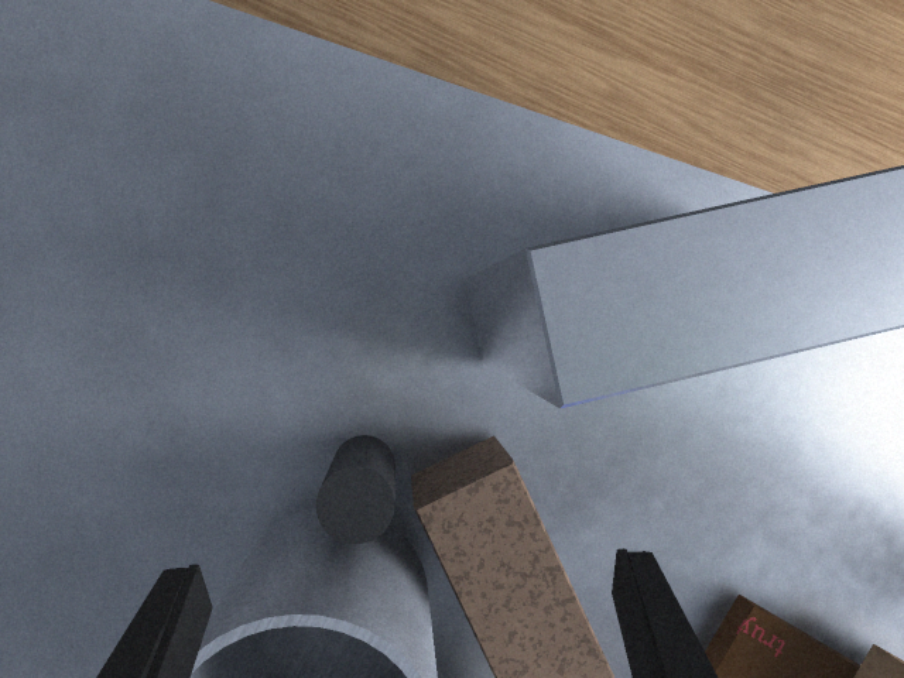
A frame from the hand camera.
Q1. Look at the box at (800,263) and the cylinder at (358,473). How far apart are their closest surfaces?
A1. 5.0 centimeters.

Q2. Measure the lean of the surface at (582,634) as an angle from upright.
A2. 89°.

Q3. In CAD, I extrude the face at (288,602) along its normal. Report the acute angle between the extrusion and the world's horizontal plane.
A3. 0°.

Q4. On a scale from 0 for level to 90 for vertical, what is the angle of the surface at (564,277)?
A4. 0°.

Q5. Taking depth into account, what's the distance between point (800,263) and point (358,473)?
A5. 14.0 centimeters.

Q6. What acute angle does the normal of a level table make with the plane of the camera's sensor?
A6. 85°.

